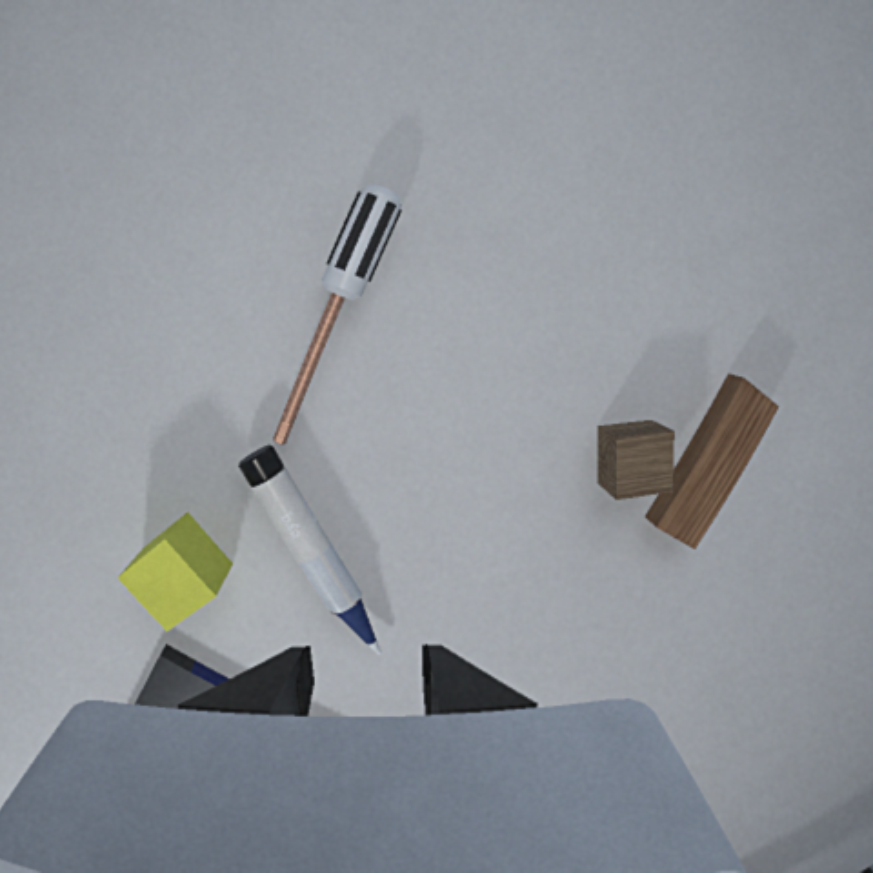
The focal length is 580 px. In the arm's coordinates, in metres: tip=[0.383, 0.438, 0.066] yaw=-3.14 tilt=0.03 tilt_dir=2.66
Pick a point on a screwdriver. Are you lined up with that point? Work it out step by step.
Screwdriver: at (346, 279)
Going straight down, the gripper lands at: (370, 506)
Error right in the image ~ -0.006 m
Error up in the image ~ 0.103 m
Image right, in the arm's axes = (cos(yaw), sin(yaw)) = (cos(-3.14), sin(-3.14)) = (-1.000, -0.002)
Image up, in the arm's axes = (-sin(yaw), cos(yaw)) = (0.002, -1.000)
Move = error right * image right + error up * image up = -0.006 * (-1.000, -0.002) + 0.103 * (0.002, -1.000) = (0.006, -0.103) m
Goal = tip + move = (0.383, 0.438) + (0.006, -0.103) = (0.389, 0.335) m
Distance to move = sqrt(0.006**2 + (-0.103)**2) = 0.103 m
Lined up (within 0.02 m)? 0.103 >= 0.02, so no
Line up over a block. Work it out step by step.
Block: at (177, 571)
Going straight down, the gripper lands at: (370, 506)
Error right in the image ~ -0.086 m
Error up in the image ~ -0.016 m
Image right, in the arm's axes = (cos(yaw), sin(yaw)) = (cos(-3.14), sin(-3.14)) = (-1.000, -0.002)
Image up, in the arm's axes = (-sin(yaw), cos(yaw)) = (0.002, -1.000)
Move = error right * image right + error up * image up = -0.086 * (-1.000, -0.002) + (-0.016) * (0.002, -1.000) = (0.086, 0.016) m
Goal = tip + move = (0.383, 0.438) + (0.086, 0.016) = (0.469, 0.454) m
Distance to move = sqrt(0.086**2 + 0.016**2) = 0.087 m
Lined up to begin with (within 0.02 m)? 0.087 >= 0.02, so no
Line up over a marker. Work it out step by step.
Marker: at (306, 541)
Going straight down, the gripper lands at: (370, 506)
Error right in the image ~ -0.029 m
Error up in the image ~ -0.009 m
Image right, in the arm's axes = (cos(yaw), sin(yaw)) = (cos(-3.14), sin(-3.14)) = (-1.000, -0.002)
Image up, in the arm's axes = (-sin(yaw), cos(yaw)) = (0.002, -1.000)
Move = error right * image right + error up * image up = -0.029 * (-1.000, -0.002) + (-0.009) * (0.002, -1.000) = (0.029, 0.009) m
Goal = tip + move = (0.383, 0.438) + (0.029, 0.009) = (0.412, 0.447) m
Distance to move = sqrt(0.029**2 + 0.009**2) = 0.030 m
Lined up to begin with (within 0.02 m)? 0.030 >= 0.02, so no
